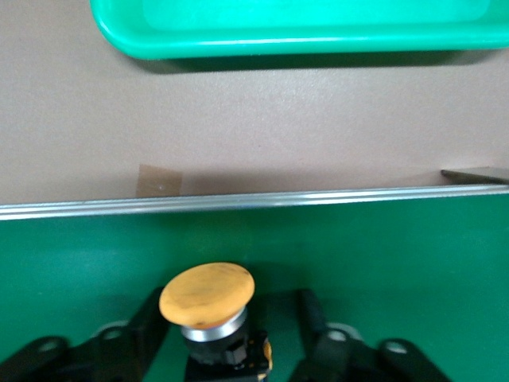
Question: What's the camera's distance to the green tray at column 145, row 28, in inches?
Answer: 7.2 in.

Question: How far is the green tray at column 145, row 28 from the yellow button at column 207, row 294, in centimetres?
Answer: 15.8 cm.

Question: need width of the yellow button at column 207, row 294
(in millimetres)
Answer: 38 mm.

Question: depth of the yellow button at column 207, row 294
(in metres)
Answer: 0.120 m.

